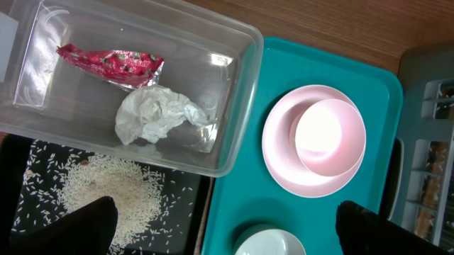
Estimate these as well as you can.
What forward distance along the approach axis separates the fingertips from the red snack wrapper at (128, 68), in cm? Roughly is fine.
26 centimeters
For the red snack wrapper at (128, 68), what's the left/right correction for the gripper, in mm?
Left by 141 millimeters
